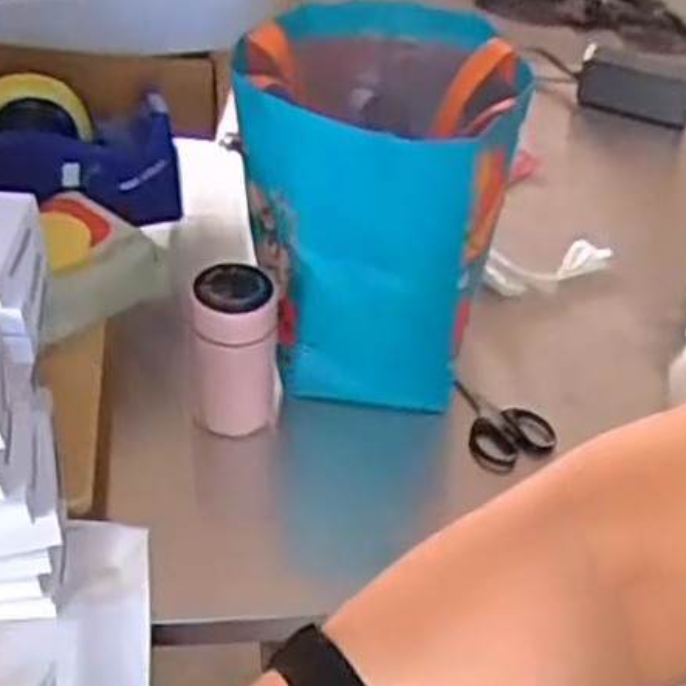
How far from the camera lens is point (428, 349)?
34.27 inches

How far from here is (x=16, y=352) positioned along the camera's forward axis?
643 millimetres

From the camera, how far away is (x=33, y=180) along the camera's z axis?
906mm

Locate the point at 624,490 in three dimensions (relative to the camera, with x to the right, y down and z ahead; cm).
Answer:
(9.2, 4.8, 35.6)

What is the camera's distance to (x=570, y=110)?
1.31 m

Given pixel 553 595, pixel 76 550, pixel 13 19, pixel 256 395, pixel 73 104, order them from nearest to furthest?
pixel 553 595 < pixel 76 550 < pixel 256 395 < pixel 73 104 < pixel 13 19

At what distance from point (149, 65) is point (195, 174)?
5.99 inches

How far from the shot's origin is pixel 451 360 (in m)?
0.88

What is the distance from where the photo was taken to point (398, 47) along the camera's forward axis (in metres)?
0.92

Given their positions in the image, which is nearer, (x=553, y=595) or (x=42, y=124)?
(x=553, y=595)

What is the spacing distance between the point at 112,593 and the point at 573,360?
1.504 ft

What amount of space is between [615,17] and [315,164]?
7.348 ft

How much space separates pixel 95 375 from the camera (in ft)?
2.79

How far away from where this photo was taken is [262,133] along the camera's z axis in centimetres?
80.0

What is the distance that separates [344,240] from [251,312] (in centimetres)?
8.5

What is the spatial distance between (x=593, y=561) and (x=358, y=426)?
571 mm

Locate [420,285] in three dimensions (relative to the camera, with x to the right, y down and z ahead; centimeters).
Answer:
(5.8, -4.2, 82.9)

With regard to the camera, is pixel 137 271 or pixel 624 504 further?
pixel 137 271

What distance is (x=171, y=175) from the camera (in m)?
0.96

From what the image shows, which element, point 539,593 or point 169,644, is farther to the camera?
point 169,644

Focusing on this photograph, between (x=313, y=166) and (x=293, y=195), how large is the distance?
35mm

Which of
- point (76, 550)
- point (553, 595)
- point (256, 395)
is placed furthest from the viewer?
point (256, 395)

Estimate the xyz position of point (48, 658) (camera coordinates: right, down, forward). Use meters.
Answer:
(-0.177, 0.189, 0.636)
